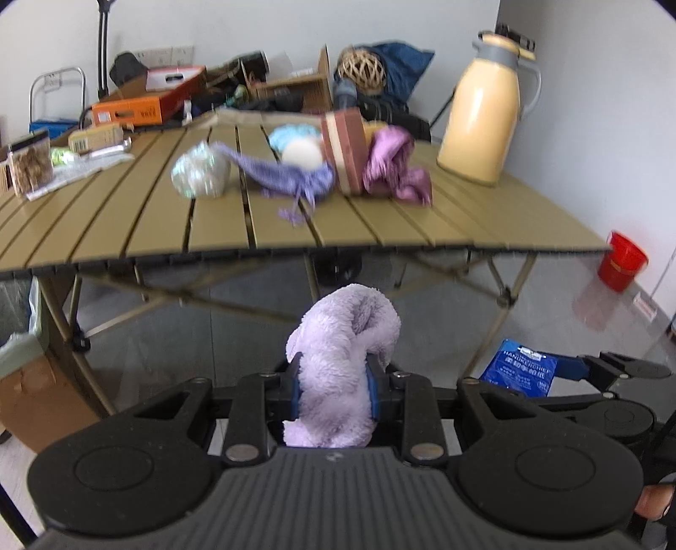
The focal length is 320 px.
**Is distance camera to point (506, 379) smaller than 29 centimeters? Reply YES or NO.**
YES

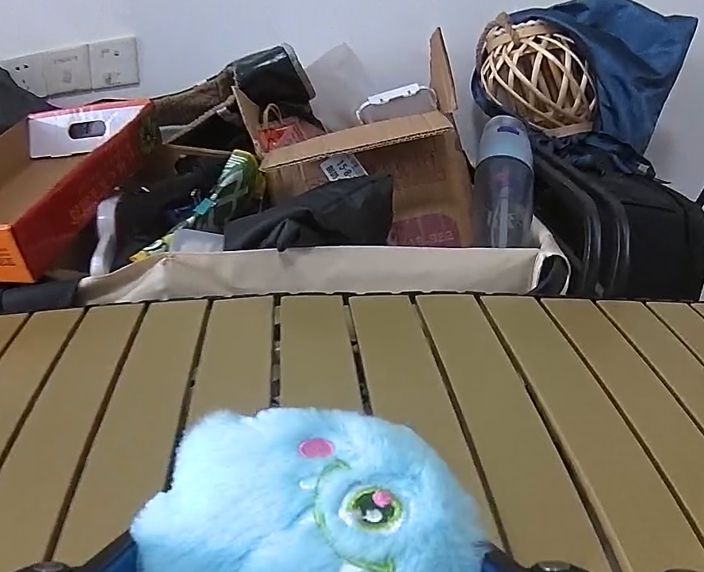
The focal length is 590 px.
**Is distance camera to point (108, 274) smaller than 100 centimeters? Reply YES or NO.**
YES

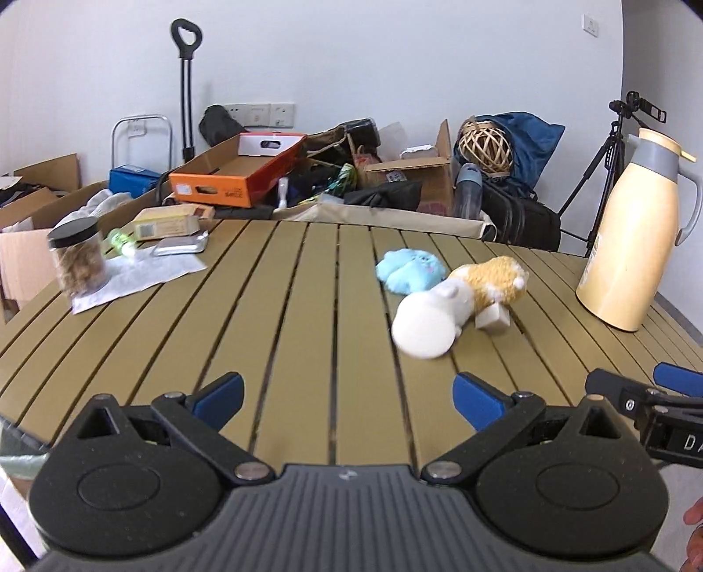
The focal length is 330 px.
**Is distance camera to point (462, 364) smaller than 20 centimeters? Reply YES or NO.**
NO

